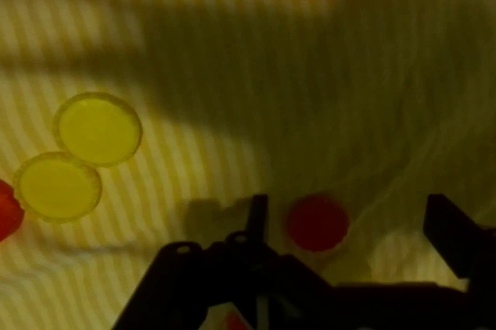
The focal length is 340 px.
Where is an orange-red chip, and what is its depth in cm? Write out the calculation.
Location: (317, 222)
Endpoints: (289, 207), (343, 239)
Size in the image = √((343 − 289)² + (239 − 207)²) = 63 px
True size ≈ 3.4 cm
Depth = focal length × true size / size in the image = 340 × 3.4 / 63 = 18.3 cm
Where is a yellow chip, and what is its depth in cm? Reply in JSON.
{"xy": [58, 187], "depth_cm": 14.5}
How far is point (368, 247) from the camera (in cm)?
19.0
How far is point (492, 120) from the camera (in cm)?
16.9
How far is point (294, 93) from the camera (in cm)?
15.3
